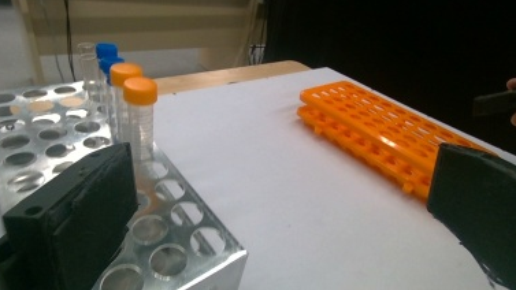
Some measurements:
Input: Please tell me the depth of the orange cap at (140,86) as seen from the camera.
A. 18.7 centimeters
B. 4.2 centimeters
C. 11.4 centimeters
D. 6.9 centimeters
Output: A
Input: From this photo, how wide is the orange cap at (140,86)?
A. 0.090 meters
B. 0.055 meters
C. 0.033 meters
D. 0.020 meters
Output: D
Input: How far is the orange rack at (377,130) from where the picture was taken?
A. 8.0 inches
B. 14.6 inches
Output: B
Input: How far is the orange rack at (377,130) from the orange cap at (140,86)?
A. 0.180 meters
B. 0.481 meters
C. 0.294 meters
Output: C
